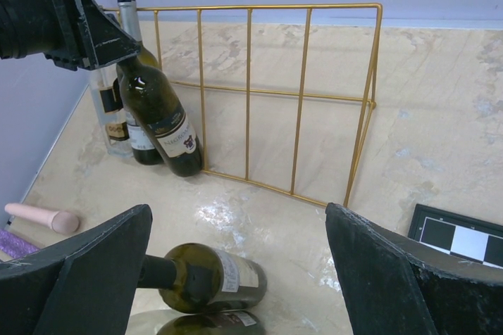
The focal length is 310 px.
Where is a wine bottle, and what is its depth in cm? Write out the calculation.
Pixel: (207, 281)
Edges: (193, 313), (213, 248)
Apparent size = √((213 − 193)² + (313 − 248)²) = 68 px
Physical size ≈ 6.7 cm
Distance = focal length × physical size ÷ apparent size = 310 × 6.7 ÷ 68 = 30.5 cm
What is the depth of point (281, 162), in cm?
54.6
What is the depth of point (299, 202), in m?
0.509
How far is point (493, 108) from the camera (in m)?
0.456
